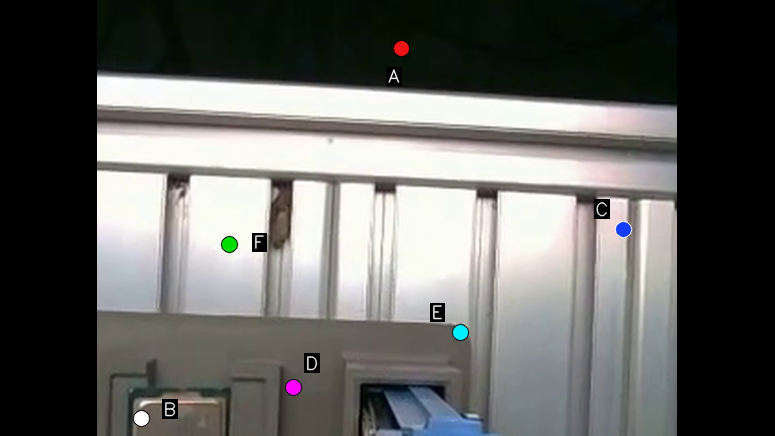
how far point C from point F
15.5 cm.
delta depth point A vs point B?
88.5 cm.
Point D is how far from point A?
93.1 cm.
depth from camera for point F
28.1 cm.
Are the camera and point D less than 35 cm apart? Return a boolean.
True
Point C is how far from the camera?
28.7 cm.
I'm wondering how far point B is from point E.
12.0 cm.
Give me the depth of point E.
27.3 cm.
